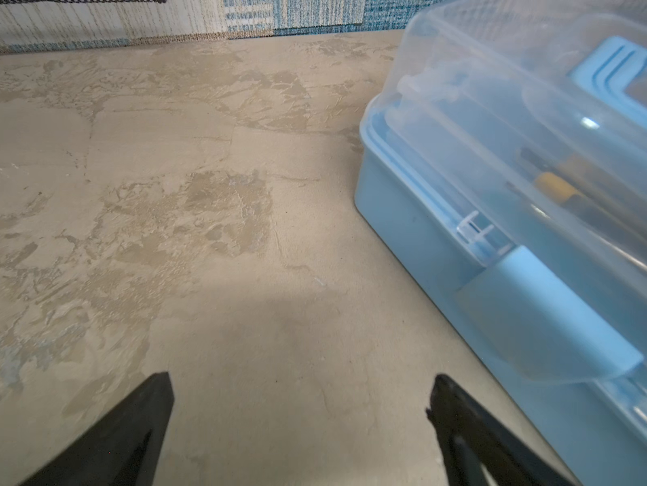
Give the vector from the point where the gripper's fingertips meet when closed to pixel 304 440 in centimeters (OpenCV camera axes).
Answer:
(-0.2, 5.3, 5.7)

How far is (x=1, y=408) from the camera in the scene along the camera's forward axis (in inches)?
5.62

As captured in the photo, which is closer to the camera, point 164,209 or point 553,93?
point 553,93

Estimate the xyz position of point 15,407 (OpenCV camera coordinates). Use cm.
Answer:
(-17.7, 8.9, 14.4)

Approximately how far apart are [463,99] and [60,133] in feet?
1.13

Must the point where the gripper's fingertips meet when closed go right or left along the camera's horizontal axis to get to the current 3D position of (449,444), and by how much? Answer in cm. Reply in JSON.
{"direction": "right", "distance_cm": 4.8}

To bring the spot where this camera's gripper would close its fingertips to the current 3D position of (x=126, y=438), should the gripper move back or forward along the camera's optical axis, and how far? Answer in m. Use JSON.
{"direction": "back", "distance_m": 0.026}

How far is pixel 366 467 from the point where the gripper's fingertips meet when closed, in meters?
0.09

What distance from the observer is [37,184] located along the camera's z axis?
214 millimetres

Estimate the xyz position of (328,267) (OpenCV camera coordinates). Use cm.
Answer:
(0.2, 1.6, 20.2)

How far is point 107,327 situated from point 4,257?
106 millimetres

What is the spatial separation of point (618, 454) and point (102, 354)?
10.38 inches

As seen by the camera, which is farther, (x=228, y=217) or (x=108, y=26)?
(x=108, y=26)

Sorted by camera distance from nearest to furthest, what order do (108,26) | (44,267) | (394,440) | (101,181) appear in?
(394,440)
(44,267)
(101,181)
(108,26)

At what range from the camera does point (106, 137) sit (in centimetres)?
24.6

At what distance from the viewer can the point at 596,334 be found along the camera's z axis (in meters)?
0.10

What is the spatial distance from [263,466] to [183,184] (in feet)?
0.65

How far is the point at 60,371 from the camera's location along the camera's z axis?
154mm

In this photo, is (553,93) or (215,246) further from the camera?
(215,246)

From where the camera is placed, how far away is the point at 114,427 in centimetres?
6.7

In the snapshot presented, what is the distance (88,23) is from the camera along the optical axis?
322mm

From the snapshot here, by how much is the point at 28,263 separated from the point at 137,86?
8.08 inches

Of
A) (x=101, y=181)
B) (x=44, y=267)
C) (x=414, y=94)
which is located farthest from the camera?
(x=101, y=181)

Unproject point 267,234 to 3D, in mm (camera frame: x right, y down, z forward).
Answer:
(-45, -7, 211)

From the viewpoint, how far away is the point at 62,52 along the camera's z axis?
305 millimetres

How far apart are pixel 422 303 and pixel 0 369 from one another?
0.887 ft

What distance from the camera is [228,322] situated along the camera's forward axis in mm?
177
